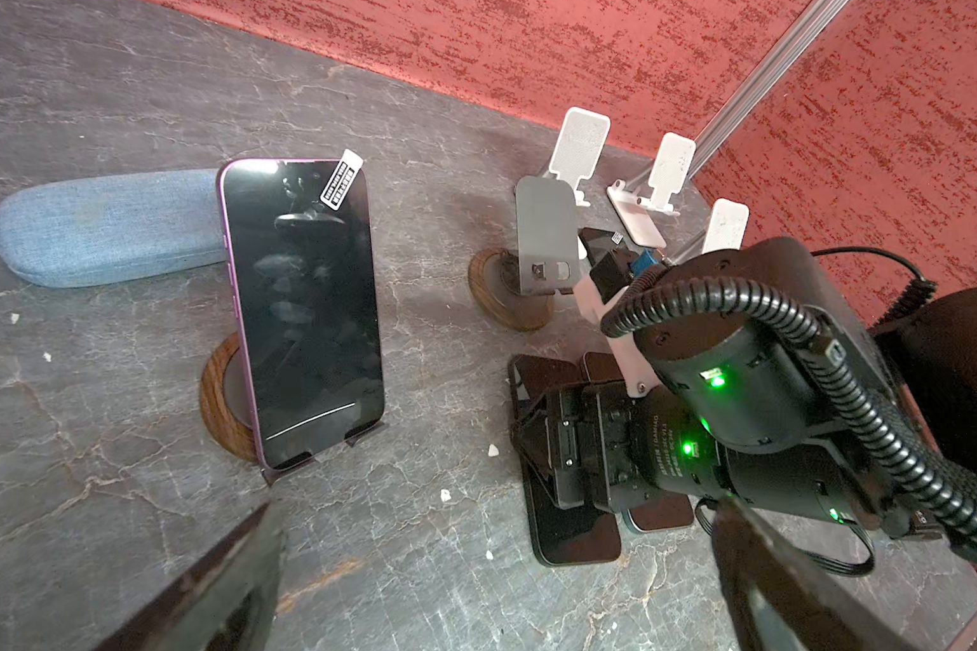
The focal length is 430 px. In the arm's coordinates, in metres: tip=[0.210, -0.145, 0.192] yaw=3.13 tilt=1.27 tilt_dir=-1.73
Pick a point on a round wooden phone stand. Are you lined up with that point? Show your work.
Round wooden phone stand: pixel (222, 382)
Spot straight below the gripper: (332, 638)
Offset right in the image ≈ -0.093 m
Offset up in the image ≈ 0.108 m
Image right, in the arm's axes = (cos(yaw), sin(yaw)) = (cos(3.13), sin(3.13)) = (-1.000, 0.012)
Image up, in the arm's axes = (-sin(yaw), cos(yaw)) = (-0.012, -1.000)
Move = offset right × image right + offset up × image up = -0.093 × (-1.000, 0.012) + 0.108 × (-0.012, -1.000) = (0.092, -0.109) m
New position = tip + move = (0.210, -0.145) + (0.092, -0.109) = (0.302, -0.254) m
Length of the move = √(0.092² + (-0.109)²) = 0.143 m
Lined up (within 0.02 m)? 0.143 ≥ 0.02, so no
